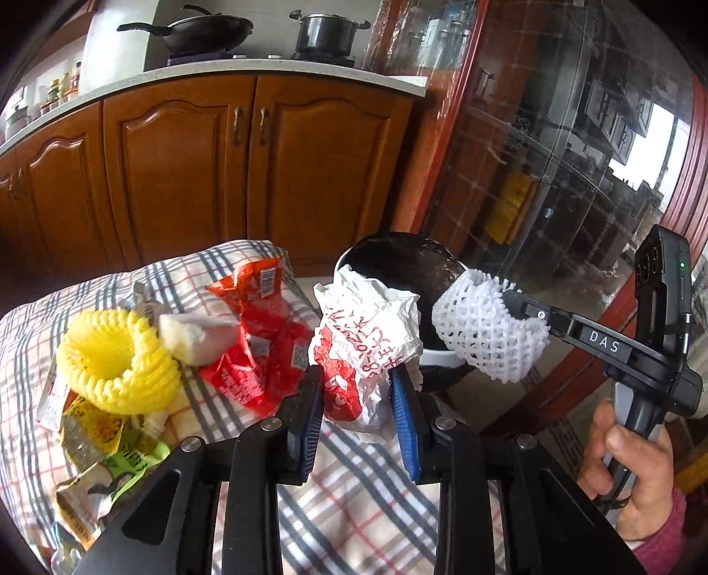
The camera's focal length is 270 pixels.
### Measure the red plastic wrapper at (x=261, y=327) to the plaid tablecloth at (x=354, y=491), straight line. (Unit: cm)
around 13.2 cm

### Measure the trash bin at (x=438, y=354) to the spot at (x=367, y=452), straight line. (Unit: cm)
around 11.1 cm

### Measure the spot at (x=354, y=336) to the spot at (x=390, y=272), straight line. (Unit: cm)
around 28.5 cm

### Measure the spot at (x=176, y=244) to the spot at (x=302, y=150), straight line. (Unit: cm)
around 48.9 cm

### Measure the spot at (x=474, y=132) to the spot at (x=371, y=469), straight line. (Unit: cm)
around 79.5 cm

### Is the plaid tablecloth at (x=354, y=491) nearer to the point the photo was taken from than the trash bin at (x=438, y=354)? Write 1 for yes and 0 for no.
1

